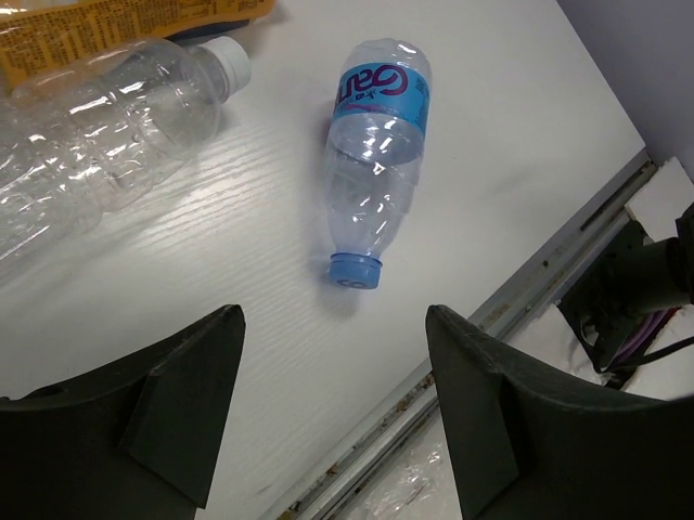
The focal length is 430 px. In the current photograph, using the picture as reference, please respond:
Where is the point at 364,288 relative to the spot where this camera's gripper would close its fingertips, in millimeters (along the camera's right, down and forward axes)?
(15, -2, 118)

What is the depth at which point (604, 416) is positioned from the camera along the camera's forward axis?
0.04 m

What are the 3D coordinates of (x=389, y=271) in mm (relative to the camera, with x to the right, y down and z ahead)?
(28, 4, 299)

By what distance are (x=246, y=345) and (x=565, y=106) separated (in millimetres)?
459

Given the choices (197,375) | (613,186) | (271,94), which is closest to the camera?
(197,375)

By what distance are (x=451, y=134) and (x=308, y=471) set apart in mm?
292

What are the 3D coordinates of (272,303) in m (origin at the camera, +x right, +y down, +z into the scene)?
(-0.046, 0.022, 0.251)

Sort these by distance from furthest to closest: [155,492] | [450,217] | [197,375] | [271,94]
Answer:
[450,217] → [271,94] → [197,375] → [155,492]

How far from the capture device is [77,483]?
0.06 meters

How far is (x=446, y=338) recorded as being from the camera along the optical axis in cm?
12.0

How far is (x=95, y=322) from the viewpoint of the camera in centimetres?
20.4

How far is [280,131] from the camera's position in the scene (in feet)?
0.94

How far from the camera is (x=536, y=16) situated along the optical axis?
0.52 meters

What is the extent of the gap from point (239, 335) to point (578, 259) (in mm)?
379

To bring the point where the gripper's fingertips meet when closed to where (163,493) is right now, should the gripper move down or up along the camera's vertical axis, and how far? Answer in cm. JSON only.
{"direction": "down", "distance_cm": 3.1}

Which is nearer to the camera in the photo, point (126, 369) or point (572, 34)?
point (126, 369)

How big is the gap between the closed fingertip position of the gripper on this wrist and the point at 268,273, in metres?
0.11

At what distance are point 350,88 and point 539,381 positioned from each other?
0.760 ft

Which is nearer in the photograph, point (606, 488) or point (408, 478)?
point (606, 488)

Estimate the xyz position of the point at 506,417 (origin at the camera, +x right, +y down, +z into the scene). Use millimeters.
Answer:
(27, 26, 73)

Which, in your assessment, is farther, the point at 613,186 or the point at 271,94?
the point at 613,186

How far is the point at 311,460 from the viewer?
0.23 meters

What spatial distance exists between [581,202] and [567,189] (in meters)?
0.02

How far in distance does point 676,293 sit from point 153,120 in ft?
1.38

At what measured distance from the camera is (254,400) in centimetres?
23.0

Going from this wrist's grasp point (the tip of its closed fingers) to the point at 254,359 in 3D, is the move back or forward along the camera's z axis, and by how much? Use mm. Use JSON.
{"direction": "forward", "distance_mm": 87}

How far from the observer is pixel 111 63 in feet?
0.65
